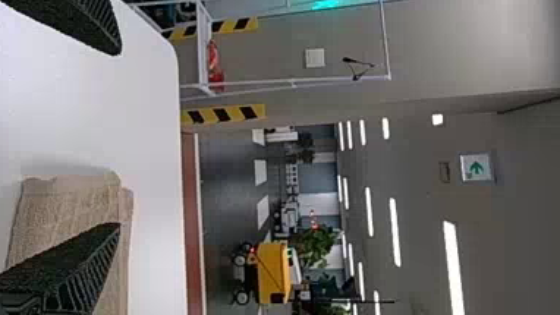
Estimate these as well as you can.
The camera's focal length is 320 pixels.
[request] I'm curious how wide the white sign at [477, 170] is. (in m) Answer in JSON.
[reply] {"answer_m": 0.25}
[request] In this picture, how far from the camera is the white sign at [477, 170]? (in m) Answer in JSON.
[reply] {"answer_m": 2.76}
